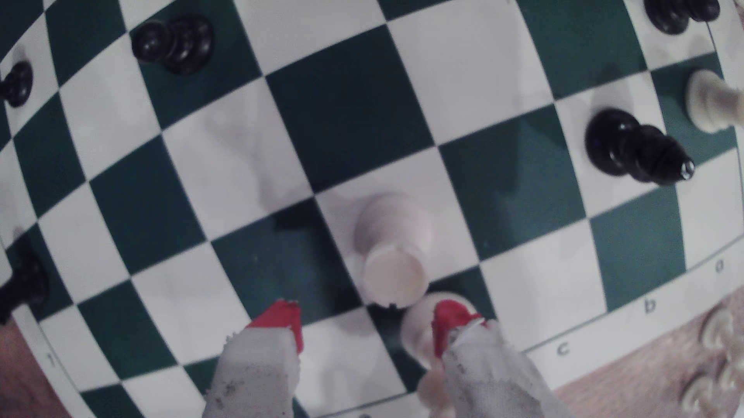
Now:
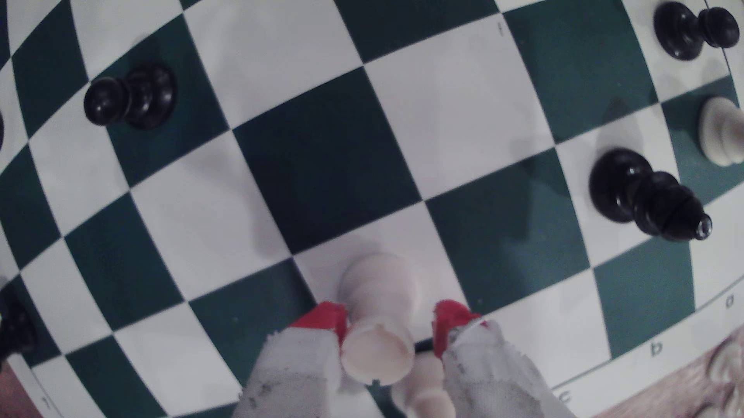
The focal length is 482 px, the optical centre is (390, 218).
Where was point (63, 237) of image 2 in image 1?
[88, 181]
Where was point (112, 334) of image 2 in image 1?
[129, 279]
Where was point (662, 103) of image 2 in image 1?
[650, 71]
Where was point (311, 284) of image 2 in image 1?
[330, 222]
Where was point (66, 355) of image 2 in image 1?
[79, 305]
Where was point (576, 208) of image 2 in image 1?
[573, 160]
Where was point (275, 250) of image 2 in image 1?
[299, 189]
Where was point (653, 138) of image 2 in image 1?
[643, 101]
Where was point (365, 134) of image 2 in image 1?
[386, 84]
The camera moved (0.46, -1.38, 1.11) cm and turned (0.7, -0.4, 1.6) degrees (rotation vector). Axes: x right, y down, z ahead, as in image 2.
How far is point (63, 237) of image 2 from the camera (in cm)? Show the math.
Same point in image 1: (88, 181)
Lens distortion: too large to triangulate
Depth by eye ≈ 11.7 cm
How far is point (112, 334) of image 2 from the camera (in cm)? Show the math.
Same point in image 1: (129, 279)
Lens distortion: too large to triangulate
Depth by eye ≈ 12.6 cm
